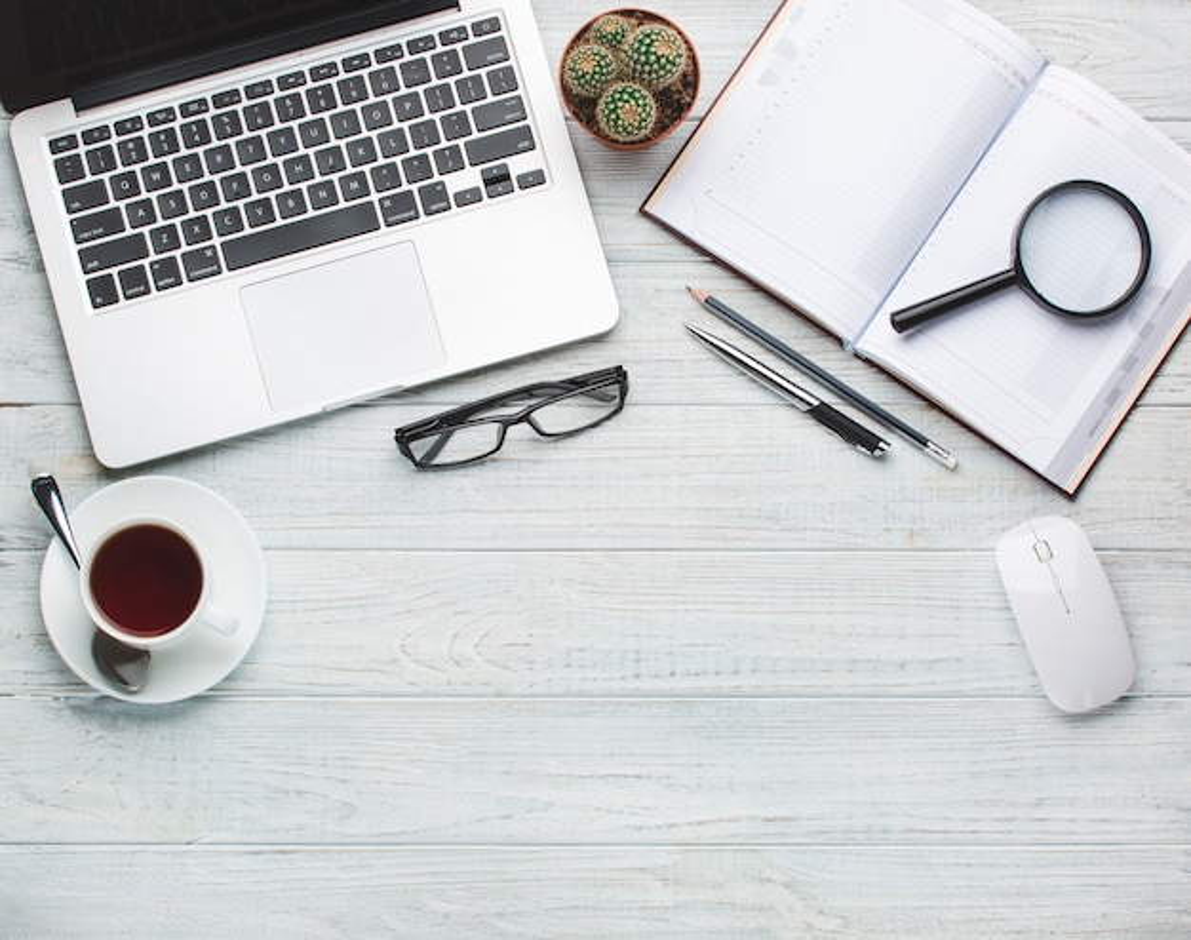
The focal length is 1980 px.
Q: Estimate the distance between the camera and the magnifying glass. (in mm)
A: approx. 1179 millimeters
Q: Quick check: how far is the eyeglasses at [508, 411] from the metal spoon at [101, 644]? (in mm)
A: approx. 273 millimeters
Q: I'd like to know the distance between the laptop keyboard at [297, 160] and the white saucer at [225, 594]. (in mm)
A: approx. 258 millimeters
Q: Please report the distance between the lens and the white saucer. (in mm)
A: approx. 1165 millimeters
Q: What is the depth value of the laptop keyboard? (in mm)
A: approx. 1165 millimeters
